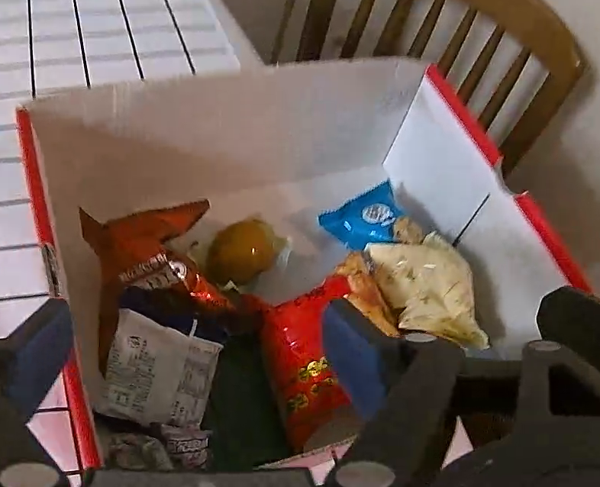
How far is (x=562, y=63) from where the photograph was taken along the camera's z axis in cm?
73.1

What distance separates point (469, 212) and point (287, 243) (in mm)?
131

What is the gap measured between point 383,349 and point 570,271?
25.2 centimetres

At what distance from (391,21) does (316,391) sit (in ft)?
2.48

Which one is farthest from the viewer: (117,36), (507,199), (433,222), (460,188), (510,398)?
(117,36)

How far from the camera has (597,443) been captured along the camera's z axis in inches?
2.67

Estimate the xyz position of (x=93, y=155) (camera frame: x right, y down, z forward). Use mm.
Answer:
(-127, -54, 333)

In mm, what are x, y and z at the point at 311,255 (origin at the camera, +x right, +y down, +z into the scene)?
(8, 8, 404)

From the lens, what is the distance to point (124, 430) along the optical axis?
0.949 ft

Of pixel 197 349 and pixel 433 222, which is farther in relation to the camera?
pixel 433 222

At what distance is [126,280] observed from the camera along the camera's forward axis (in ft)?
1.00

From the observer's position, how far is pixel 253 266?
14.11 inches

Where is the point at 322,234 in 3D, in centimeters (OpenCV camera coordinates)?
(1.6, -0.6, 41.8)

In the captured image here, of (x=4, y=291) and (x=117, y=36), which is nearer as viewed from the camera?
(x=4, y=291)

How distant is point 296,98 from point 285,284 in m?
0.12

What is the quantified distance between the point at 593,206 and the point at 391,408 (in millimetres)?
978

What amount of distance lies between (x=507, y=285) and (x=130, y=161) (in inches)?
10.37

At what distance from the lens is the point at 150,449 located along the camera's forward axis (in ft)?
0.92

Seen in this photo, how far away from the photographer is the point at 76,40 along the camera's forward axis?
1.561ft

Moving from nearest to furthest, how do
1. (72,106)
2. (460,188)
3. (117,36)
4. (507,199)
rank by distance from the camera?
(72,106), (507,199), (460,188), (117,36)

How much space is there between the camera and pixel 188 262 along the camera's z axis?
322mm

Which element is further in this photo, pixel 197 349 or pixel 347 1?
pixel 347 1

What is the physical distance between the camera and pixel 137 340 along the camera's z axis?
0.977ft
